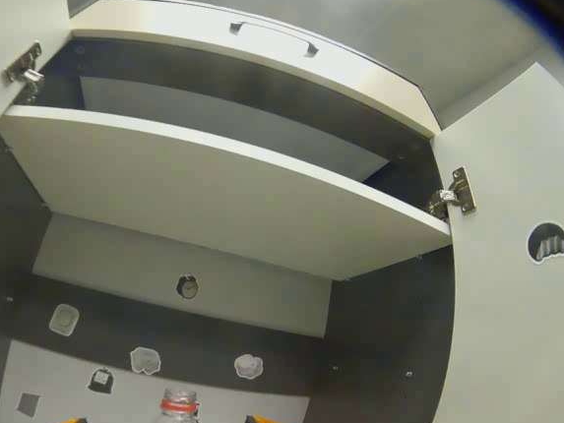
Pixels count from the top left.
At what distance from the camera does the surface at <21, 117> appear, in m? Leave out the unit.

0.197

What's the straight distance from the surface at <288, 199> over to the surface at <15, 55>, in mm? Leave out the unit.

301

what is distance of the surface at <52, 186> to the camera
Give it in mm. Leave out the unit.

308

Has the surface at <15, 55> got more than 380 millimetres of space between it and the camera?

Nope.

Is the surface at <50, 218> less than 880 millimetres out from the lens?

Yep.

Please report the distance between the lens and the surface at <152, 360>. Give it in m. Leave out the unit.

0.353

